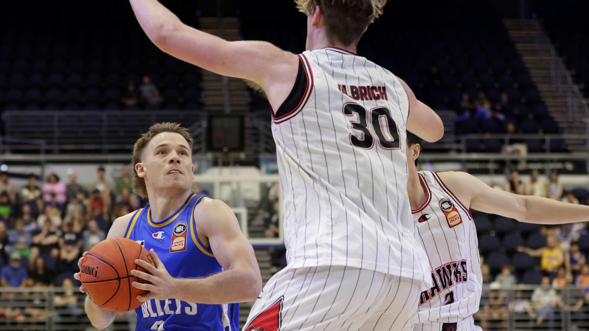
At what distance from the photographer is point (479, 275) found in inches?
157

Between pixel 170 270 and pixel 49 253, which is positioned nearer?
pixel 170 270

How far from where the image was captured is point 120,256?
3.07 m

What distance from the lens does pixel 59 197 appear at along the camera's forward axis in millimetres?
13172

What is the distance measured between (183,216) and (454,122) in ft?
45.7

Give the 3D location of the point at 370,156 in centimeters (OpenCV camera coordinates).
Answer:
(28, -3, 245)

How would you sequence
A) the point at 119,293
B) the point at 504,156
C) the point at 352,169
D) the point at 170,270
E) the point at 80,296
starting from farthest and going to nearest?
the point at 504,156 → the point at 80,296 → the point at 170,270 → the point at 119,293 → the point at 352,169

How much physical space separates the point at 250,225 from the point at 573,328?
18.8ft

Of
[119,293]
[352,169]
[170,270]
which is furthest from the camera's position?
[170,270]

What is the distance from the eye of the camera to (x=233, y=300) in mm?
3092

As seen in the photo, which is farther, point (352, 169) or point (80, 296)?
point (80, 296)

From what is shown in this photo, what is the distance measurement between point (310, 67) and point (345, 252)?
683 millimetres

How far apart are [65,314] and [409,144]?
29.0ft

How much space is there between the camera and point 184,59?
2.37m

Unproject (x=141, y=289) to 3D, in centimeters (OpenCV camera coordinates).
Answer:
(-67, 55, 296)

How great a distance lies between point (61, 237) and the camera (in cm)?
1209

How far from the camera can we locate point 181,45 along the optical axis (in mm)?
2379

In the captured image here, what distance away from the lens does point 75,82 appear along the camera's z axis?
60.4 ft

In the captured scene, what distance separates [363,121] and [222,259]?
1335 millimetres

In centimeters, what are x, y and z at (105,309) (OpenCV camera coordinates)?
(-89, 68, 319)

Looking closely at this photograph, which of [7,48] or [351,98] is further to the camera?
[7,48]

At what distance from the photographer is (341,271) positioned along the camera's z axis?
232 centimetres

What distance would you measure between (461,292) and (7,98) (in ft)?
53.7
